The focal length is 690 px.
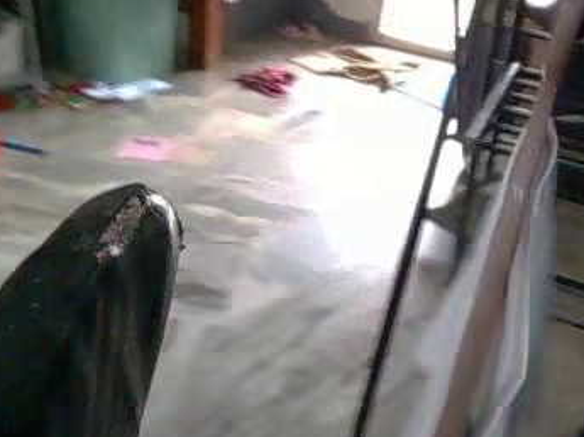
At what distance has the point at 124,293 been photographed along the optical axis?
0.081m

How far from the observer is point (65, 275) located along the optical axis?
0.074 m

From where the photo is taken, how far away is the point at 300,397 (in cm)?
109.6

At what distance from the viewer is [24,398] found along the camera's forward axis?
0.201 ft

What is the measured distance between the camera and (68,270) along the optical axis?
0.075 metres

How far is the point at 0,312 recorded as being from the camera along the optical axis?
7.0cm

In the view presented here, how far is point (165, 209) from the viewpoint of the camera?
98mm

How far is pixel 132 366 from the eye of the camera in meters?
0.085

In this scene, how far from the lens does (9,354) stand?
0.211ft
